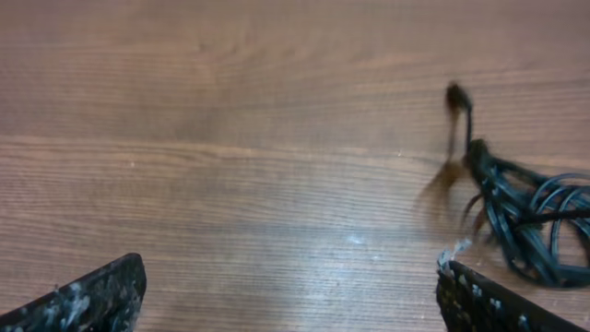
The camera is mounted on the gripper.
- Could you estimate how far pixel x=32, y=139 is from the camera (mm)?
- I'd say 259 mm.
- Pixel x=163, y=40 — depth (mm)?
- Roughly 319 mm.
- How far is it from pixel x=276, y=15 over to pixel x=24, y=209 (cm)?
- About 30 cm, straight-line.
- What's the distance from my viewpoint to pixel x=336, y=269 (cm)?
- Estimated at 22 cm.
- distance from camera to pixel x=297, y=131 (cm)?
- Around 27 cm.
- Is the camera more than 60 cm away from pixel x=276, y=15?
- No
